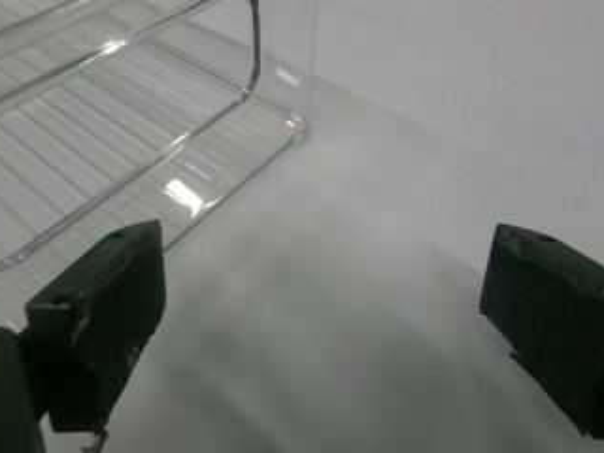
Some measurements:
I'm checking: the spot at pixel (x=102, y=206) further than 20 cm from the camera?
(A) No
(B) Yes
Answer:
A
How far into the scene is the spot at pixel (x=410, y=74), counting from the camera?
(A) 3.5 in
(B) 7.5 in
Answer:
B
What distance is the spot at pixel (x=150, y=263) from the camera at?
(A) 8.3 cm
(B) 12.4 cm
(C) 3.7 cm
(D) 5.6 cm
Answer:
A
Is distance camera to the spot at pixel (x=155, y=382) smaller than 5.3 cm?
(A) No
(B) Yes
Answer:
A
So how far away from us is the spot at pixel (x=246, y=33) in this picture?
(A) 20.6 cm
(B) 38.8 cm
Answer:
A
